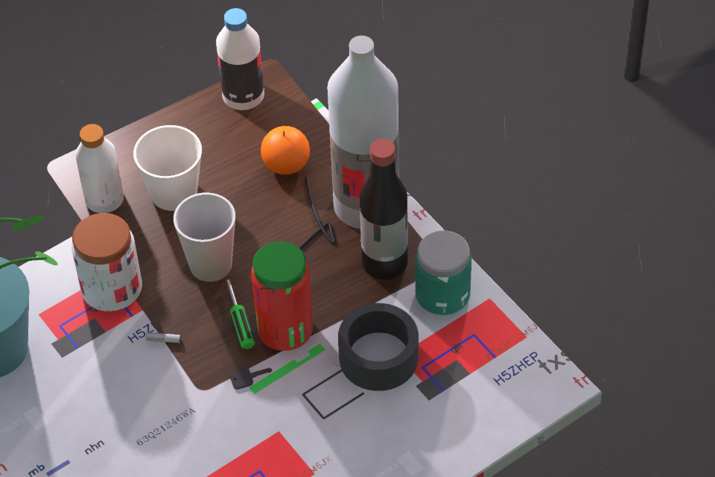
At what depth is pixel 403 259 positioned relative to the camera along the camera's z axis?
8.532ft

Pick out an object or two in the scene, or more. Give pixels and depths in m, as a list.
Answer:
- cup [169,164]: 2.711 m

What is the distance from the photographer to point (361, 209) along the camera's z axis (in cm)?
252.7

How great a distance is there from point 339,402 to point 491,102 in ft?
4.102

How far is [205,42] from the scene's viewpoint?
374.5 centimetres

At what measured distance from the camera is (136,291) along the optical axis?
2589mm

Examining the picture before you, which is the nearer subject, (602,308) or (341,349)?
(341,349)

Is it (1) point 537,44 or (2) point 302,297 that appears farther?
(1) point 537,44

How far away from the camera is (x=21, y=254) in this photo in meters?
3.458

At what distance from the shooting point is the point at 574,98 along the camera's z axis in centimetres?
364.2

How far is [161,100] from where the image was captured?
3.662 meters

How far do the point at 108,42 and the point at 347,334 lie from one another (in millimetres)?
1410

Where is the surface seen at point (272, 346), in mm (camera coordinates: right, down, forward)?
(-108, 136, 2542)

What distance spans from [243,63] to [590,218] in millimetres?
959

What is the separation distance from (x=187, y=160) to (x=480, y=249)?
87.2 cm

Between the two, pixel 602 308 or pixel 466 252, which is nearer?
pixel 466 252

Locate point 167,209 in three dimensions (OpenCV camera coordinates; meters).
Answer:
(-0.254, -0.038, 2.691)

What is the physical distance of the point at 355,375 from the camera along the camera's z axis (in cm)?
250.0
